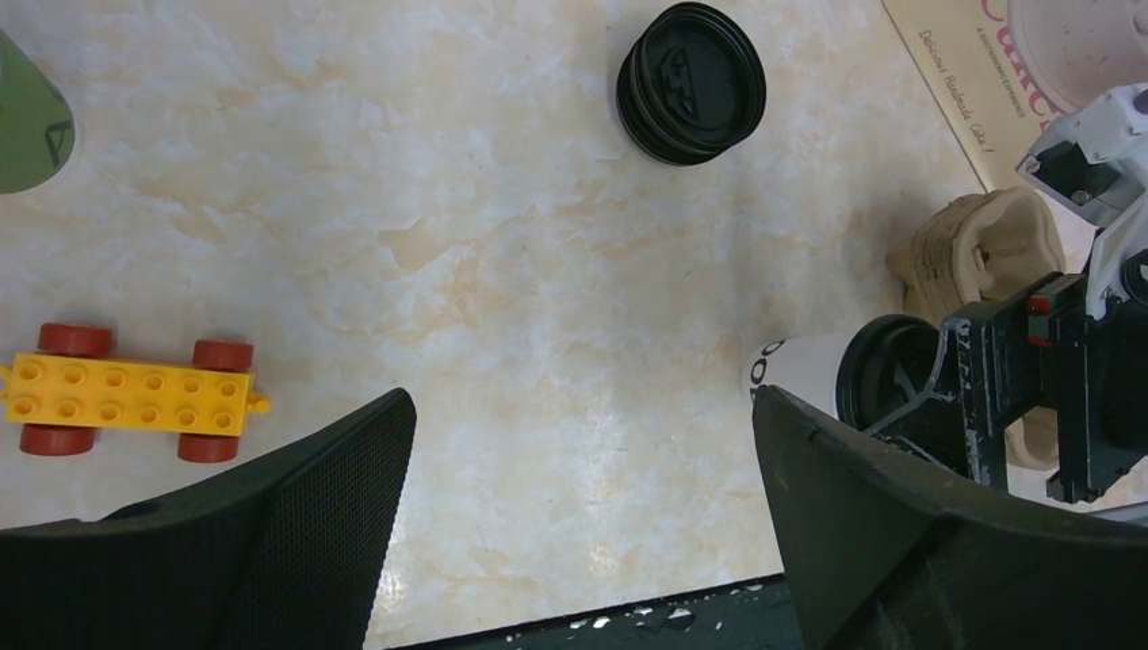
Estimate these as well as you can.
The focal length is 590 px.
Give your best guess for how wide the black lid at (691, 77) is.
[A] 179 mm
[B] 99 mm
B
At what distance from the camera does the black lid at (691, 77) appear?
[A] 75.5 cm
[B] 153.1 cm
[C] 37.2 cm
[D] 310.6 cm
C
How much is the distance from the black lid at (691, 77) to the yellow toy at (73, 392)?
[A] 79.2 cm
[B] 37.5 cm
B
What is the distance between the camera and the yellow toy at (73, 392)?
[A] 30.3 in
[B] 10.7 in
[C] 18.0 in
B
